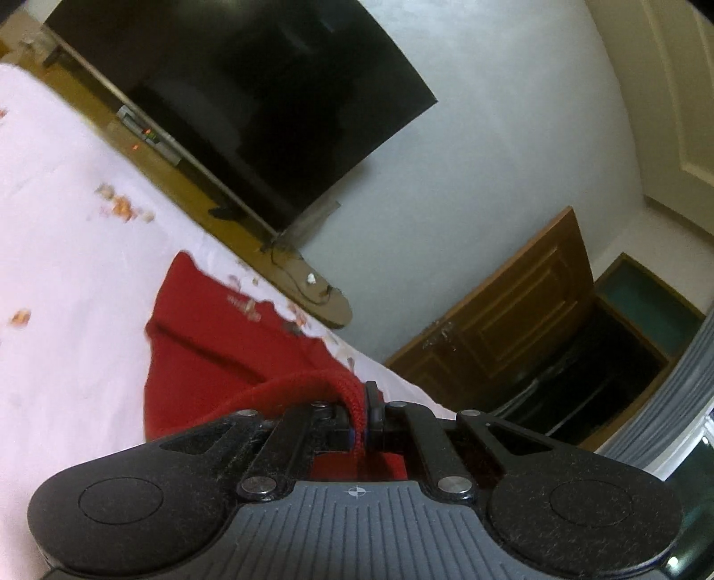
Input: Which one is more in the foreground, the red garment @ [214, 353] or the surface at [491, 349]?
Output: The red garment @ [214, 353], I think.
Input: Judging from the image, how far is the surface at [396, 200] from the red garment @ [214, 353], in centimeters?
Output: I get 118.4 cm.
Input: Quick one: depth of the surface at [180, 279], in centimeters?
Output: About 35.5 cm from the camera.
Input: the camera and the surface at [375, 284] more than 96 cm apart? Reply YES or NO.
Output: YES
Input: Looking at this photo, what's the depth of the surface at [462, 137], in centimeters?
Output: Roughly 125.6 cm.
Input: How far away does the surface at [396, 200] sit from the point where this was shot, in centimeters?
Output: About 135.4 cm.
